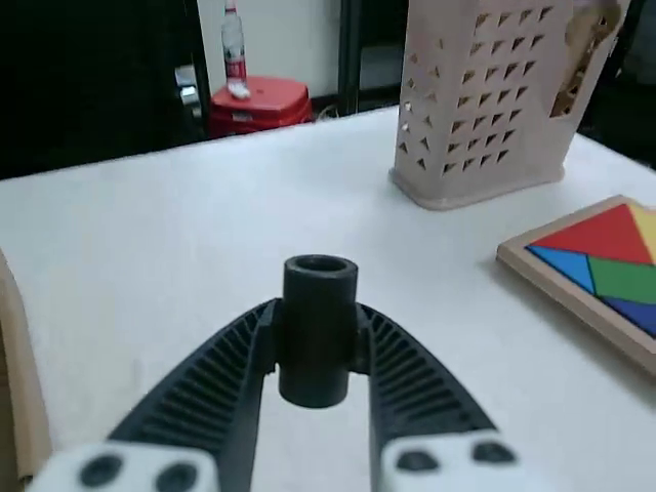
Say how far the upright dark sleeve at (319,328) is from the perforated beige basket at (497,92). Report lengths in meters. It comes to 0.243 m.
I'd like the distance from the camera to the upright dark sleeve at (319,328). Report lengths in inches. Looks like 4.7 in.
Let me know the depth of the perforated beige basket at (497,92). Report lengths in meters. I'd estimate 0.300 m.
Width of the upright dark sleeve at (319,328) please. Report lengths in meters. Around 0.021 m across.
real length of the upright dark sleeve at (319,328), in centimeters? Roughly 4.1 cm.
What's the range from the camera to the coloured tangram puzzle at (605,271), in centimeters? It's roughly 27.1 cm from the lens.
